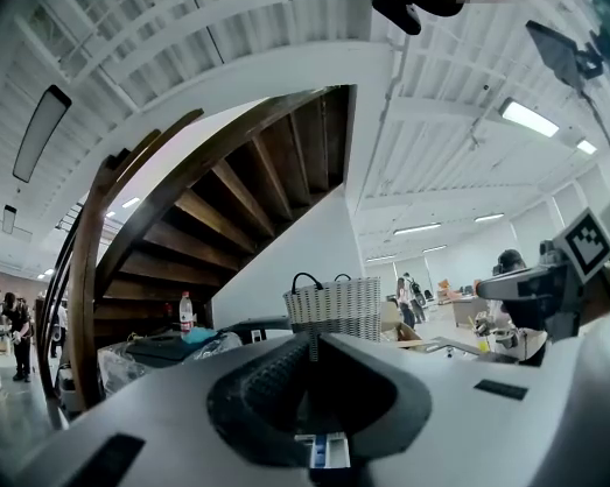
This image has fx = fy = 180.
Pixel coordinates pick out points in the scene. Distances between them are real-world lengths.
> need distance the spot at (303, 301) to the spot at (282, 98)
113.1 cm
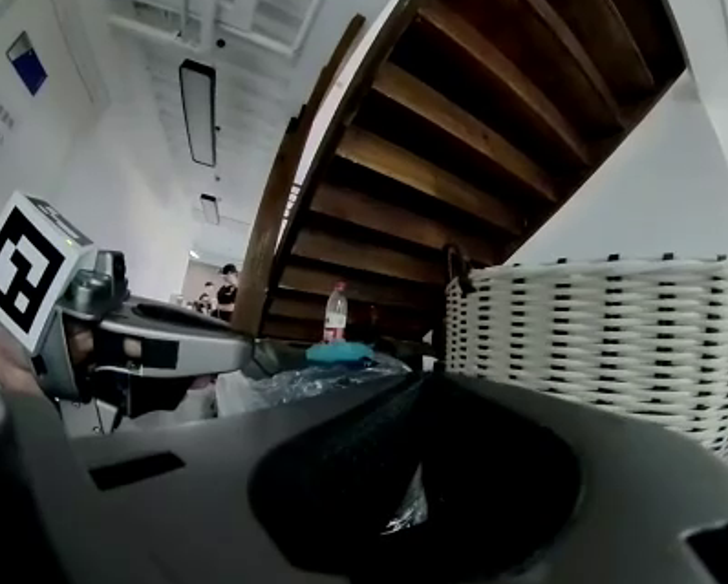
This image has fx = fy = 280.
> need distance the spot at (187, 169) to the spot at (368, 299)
308.5 cm
